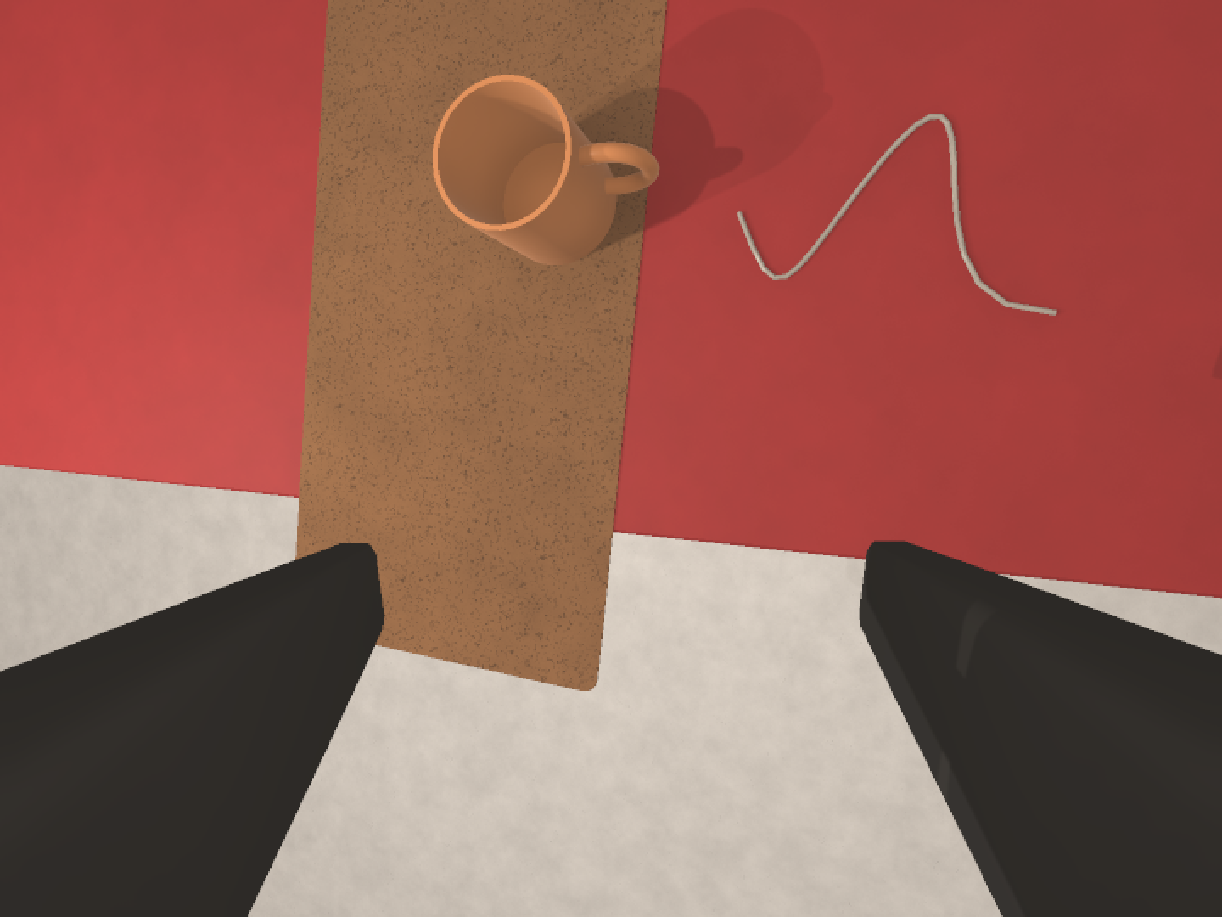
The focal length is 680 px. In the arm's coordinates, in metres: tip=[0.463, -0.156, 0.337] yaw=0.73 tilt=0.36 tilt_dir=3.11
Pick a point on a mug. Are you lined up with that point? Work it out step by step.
Mug: pixel (523, 163)
Spot straight below the gripper: (752, 460)
Error right in the image ≈ -0.147 m
Error up in the image ≈ 0.194 m
Image right, in the arm's axes = (cos(yaw), sin(yaw)) = (cos(0.73), sin(0.73)) = (0.745, 0.667)
Image up, in the arm's axes = (-sin(yaw), cos(yaw)) = (-0.667, 0.745)
Move = error right × image right + error up × image up = -0.147 × (0.745, 0.667) + 0.194 × (-0.667, 0.745) = (-0.239, 0.046) m
Goal = tip + move = (0.463, -0.156) + (-0.239, 0.046) = (0.224, -0.110) m
Length of the move = √((-0.239)² + 0.046²) = 0.243 m
Lined up (within 0.02 m)? 0.243 ≥ 0.02, so no
